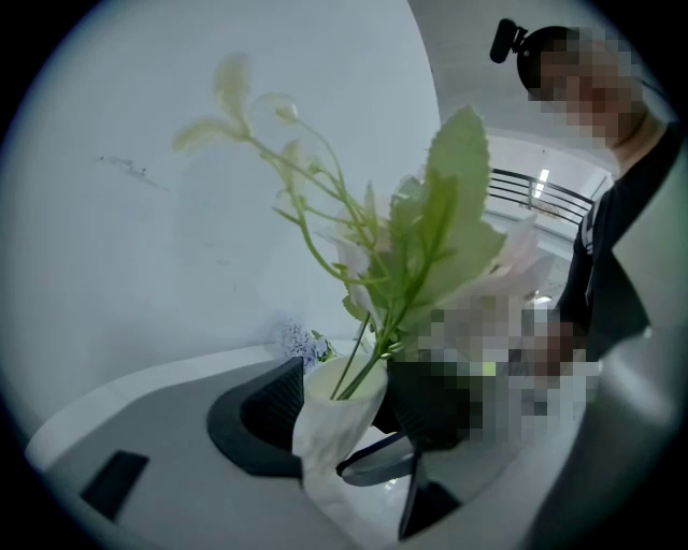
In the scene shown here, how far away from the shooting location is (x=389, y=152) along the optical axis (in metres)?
0.48

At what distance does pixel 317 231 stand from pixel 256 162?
206 millimetres

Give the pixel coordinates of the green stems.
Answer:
[371, 362]

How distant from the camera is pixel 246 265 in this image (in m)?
0.30

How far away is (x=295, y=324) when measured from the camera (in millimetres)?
369

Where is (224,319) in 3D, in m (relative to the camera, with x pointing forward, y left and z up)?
(0.289, 0.254, -0.093)

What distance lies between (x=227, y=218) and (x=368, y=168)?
0.41 metres

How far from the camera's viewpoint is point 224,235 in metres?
0.25

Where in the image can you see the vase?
(329, 430)

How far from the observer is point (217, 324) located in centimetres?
28.0

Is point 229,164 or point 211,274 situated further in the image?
point 211,274

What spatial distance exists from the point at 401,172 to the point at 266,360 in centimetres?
77.5

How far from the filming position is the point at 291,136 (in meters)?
0.26

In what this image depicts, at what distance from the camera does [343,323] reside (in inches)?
24.68

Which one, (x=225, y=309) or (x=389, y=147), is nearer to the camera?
(x=225, y=309)

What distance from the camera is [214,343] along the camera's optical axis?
0.28 meters

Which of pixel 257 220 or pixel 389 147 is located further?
pixel 389 147

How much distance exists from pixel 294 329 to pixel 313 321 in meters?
0.14

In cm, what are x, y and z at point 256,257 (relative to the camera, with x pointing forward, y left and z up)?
(30.7, 18.1, 3.8)
